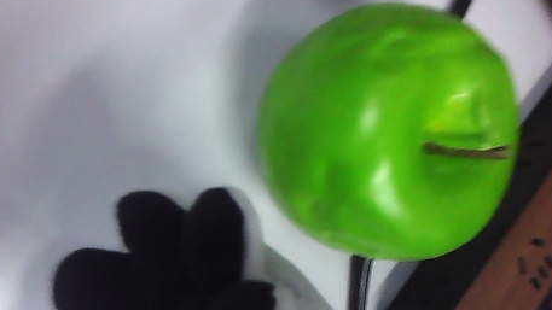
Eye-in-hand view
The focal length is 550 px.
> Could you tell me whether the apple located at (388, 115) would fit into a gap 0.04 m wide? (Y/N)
N
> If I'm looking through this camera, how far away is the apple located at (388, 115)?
Looks like 0.144 m.
